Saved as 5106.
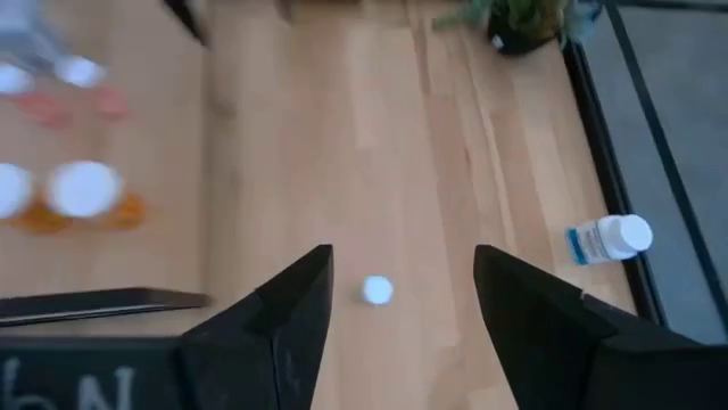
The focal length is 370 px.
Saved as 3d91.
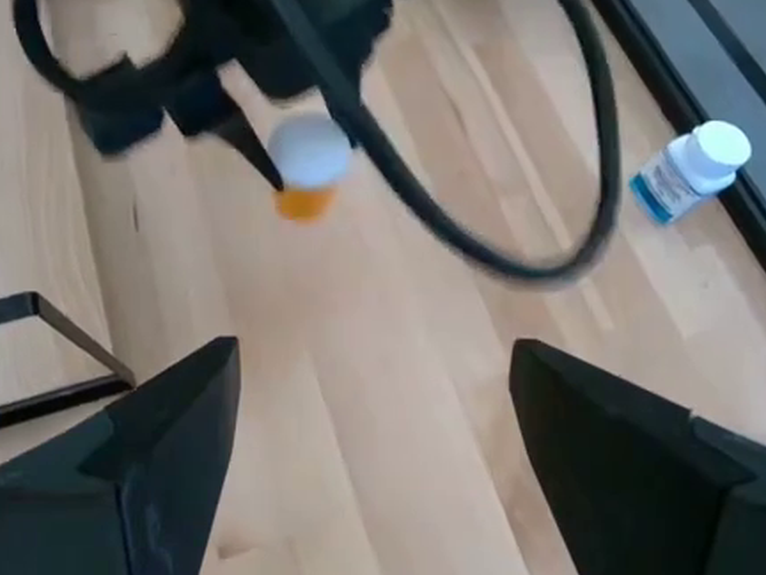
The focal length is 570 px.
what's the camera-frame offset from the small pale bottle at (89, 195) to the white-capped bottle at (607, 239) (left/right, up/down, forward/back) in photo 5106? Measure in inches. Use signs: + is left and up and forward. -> (-19.0, -1.9, 5.2)
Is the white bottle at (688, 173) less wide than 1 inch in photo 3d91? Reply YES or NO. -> NO
